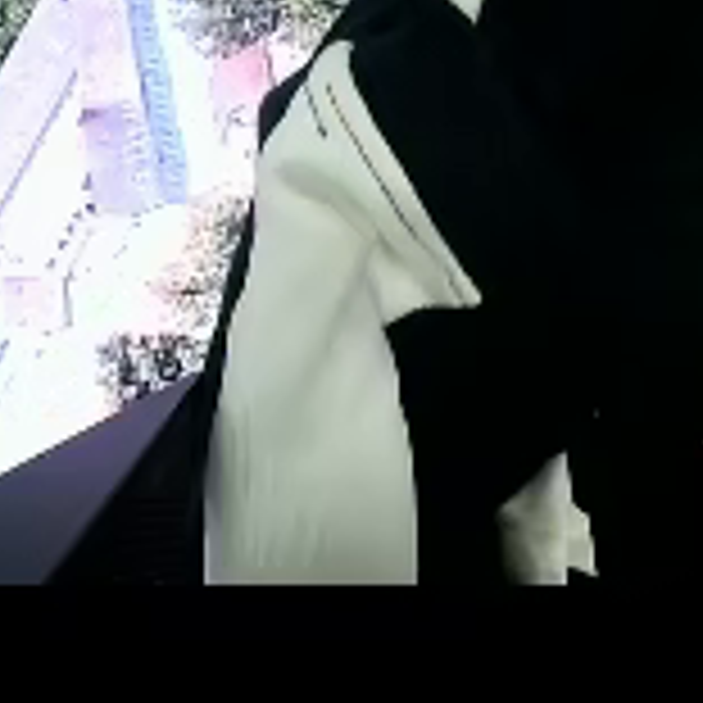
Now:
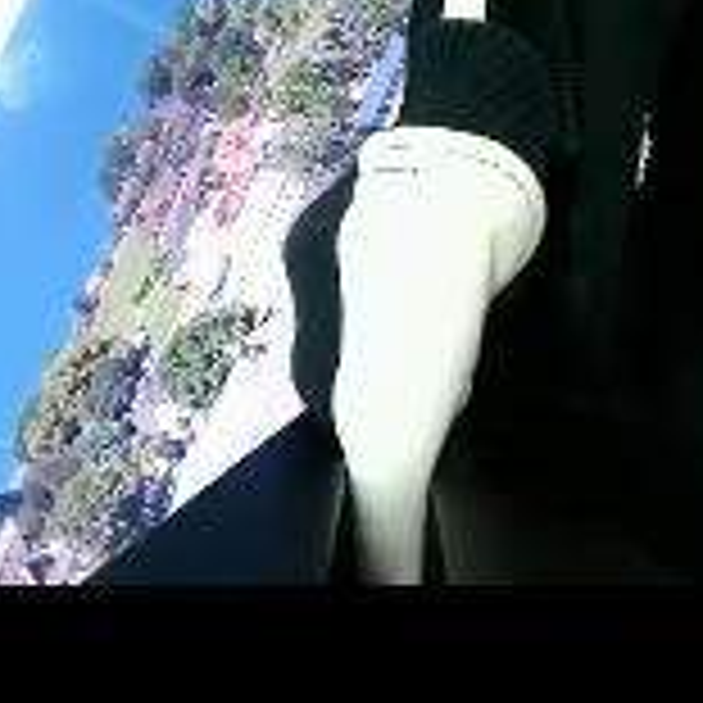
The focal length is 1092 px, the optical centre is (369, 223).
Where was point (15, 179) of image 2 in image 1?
out of view
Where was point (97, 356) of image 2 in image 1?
out of view
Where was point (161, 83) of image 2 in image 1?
out of view
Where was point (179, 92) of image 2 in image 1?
out of view
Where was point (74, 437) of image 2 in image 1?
out of view
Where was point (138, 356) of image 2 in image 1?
out of view
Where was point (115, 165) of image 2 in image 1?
out of view
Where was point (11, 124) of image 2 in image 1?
out of view
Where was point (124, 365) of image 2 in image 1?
out of view
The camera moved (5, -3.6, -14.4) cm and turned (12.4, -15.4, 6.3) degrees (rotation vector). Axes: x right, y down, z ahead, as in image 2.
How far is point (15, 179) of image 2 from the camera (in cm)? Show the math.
In image 1: out of view, so can't triangulate
Depth by eye ≈ 66.5 cm
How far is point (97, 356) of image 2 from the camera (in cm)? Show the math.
In image 1: out of view, so can't triangulate
Depth by eye ≈ 58.6 cm
